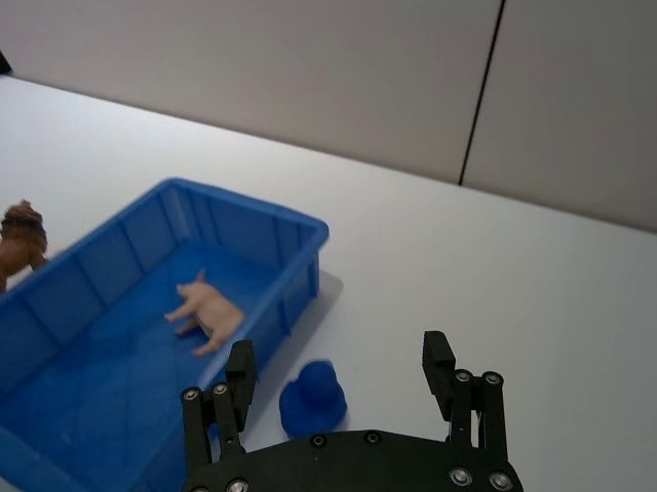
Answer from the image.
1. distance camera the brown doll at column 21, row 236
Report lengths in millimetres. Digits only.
360
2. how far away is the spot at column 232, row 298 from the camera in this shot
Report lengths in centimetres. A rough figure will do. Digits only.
37
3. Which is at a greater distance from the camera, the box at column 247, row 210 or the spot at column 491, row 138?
spot at column 491, row 138
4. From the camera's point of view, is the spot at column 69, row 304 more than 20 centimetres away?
Yes
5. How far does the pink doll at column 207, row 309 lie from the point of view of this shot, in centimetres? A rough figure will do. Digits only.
32
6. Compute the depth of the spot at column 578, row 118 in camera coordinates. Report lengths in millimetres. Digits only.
401
